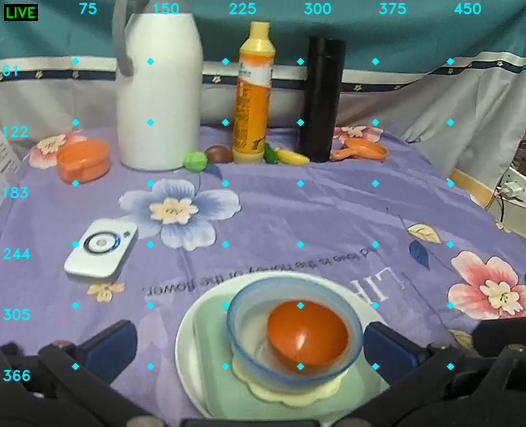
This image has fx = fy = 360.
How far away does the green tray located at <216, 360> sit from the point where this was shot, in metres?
0.264 m.
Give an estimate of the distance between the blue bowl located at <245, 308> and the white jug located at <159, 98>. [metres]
My estimate is 0.370 m.
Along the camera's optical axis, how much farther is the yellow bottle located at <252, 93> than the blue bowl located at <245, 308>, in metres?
by 0.272 m
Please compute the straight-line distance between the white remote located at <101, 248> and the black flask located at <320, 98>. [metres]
About 0.434 m.
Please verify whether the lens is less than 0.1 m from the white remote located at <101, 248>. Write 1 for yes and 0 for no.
0
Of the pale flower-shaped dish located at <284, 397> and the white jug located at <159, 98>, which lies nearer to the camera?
I'd say the pale flower-shaped dish.
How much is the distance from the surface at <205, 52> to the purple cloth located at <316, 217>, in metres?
Around 0.375 m.
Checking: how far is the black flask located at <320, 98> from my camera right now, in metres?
The depth is 0.591 m.
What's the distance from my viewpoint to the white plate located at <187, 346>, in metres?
The white plate located at <187, 346> sits about 0.265 m away.
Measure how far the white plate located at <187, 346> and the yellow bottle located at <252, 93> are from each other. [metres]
Roughly 0.402 m in a straight line.
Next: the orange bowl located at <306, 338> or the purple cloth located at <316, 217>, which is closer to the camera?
The orange bowl sits closer.
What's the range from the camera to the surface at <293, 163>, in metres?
It's about 0.621 m away.
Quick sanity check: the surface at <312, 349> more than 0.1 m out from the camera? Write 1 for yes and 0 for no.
1
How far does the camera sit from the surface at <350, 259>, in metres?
It's roughly 0.413 m from the lens.
